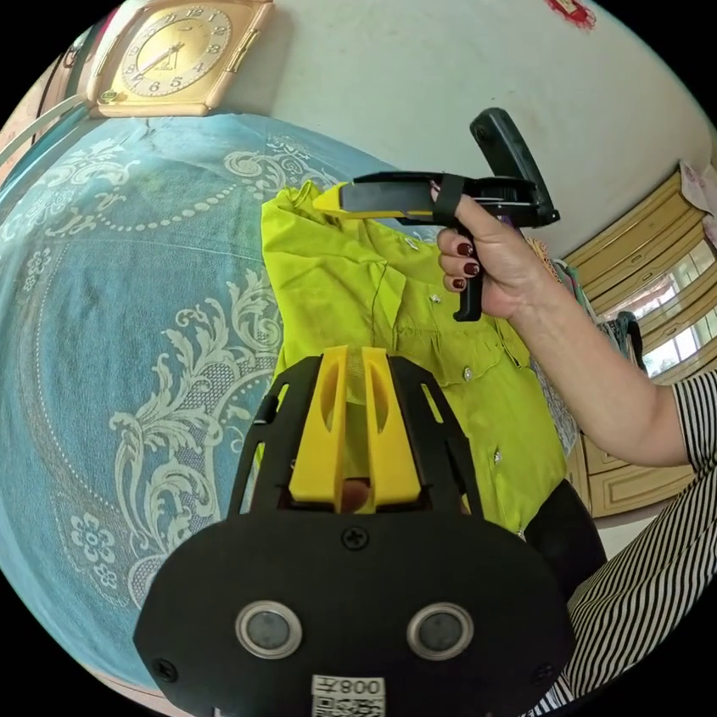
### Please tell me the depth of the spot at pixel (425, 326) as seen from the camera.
Somewhere near 36.2 cm.

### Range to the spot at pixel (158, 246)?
Looks like 19.1 cm.

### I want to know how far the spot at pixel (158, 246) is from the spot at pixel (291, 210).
Just about 16.6 cm.

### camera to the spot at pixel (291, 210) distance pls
Approximately 25.8 cm.

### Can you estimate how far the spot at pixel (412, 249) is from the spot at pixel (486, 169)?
Straight line: 73.5 cm.

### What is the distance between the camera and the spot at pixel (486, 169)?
It's about 70.2 cm away.

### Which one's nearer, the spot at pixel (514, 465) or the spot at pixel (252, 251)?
Looks like the spot at pixel (252, 251).

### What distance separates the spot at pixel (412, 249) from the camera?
The camera is 44.2 cm from the spot at pixel (412, 249).

